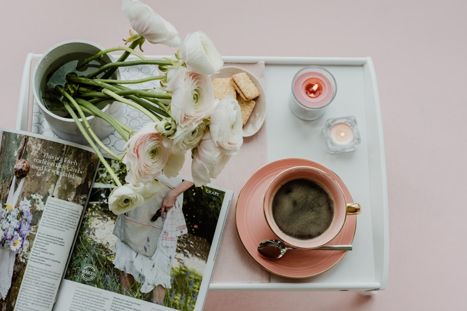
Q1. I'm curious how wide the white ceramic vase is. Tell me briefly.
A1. The white ceramic vase measures 127 millimeters across.

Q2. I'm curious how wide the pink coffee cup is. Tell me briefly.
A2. The pink coffee cup measures 133 millimeters across.

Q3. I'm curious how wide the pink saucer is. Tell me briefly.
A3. The pink saucer measures 171 millimeters across.

